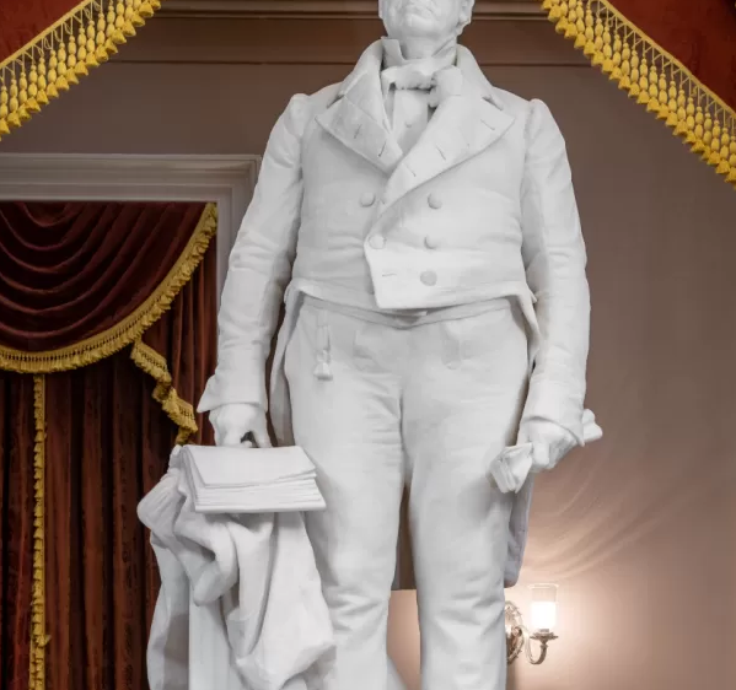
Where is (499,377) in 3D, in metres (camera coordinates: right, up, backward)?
(0.29, -0.07, -4.73)

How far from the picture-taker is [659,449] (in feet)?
26.2

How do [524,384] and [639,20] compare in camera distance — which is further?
[639,20]

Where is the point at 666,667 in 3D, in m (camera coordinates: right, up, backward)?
(1.09, -1.18, -7.90)

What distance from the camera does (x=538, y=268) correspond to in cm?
484

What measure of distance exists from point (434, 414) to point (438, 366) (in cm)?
10

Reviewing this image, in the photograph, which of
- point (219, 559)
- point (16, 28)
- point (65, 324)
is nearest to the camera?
point (219, 559)

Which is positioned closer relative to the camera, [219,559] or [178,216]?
[219,559]

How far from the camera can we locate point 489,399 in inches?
185

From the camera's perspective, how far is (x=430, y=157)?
15.6ft

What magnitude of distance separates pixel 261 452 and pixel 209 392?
0.29 metres

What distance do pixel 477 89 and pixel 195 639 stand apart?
1.39m

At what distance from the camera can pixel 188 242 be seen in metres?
7.85

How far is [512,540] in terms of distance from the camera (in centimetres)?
480

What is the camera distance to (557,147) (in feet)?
16.1

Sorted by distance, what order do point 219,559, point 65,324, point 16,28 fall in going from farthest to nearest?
point 65,324
point 16,28
point 219,559

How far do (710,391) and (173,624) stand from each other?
3.69 metres

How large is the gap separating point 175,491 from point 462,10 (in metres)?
1.29

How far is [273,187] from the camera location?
495cm

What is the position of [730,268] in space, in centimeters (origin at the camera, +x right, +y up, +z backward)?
(135, 29, -806)

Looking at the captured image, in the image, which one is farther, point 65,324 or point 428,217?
point 65,324

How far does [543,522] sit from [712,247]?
121cm

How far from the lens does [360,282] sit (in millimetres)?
4754
